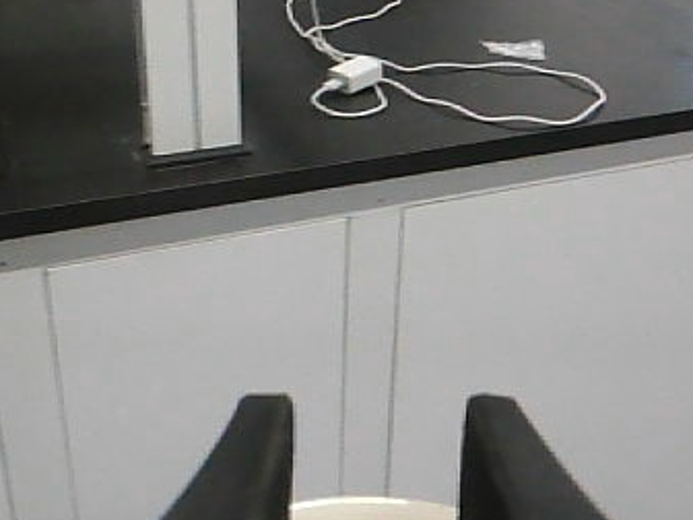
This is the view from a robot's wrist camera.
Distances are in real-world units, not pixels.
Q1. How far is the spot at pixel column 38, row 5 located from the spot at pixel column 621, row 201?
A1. 801 mm

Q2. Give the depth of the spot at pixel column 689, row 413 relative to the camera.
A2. 1319 mm

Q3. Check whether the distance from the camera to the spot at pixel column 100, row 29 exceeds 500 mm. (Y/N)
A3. Y

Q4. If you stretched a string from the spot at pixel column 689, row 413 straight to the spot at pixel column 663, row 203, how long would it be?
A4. 345 mm

